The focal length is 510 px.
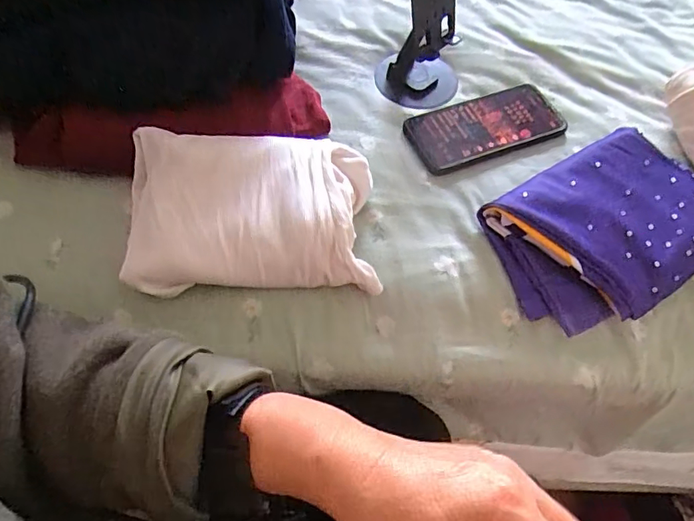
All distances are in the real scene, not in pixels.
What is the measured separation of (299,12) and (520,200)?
13.76 inches

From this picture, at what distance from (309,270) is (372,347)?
8.4 centimetres

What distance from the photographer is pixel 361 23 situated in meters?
0.627

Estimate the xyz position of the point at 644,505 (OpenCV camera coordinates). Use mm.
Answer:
(430, 354, 731)

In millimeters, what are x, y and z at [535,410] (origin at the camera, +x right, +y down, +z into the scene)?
(176, 140, 471)

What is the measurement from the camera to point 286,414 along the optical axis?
25.7 cm

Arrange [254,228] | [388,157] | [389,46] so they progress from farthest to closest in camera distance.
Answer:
1. [389,46]
2. [388,157]
3. [254,228]

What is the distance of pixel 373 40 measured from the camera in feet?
2.010

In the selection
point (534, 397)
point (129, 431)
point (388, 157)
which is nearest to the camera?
point (129, 431)

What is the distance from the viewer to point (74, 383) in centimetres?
26.0

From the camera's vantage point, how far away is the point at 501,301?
44.1cm

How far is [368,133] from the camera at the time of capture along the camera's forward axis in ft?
1.720

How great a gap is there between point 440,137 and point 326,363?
0.857 feet

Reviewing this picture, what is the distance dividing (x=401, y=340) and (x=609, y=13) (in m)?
0.564

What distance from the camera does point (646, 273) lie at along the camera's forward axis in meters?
0.427

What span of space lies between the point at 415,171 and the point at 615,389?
265mm

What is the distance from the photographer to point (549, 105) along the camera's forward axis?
1.835 feet

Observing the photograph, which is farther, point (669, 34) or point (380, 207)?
point (669, 34)

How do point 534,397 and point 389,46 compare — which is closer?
point 534,397

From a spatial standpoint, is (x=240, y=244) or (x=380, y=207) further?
(x=380, y=207)

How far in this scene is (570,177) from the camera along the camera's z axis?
48.1 cm

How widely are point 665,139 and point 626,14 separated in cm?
25.2

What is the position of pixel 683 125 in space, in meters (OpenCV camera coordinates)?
(0.344, -0.138, 0.518)
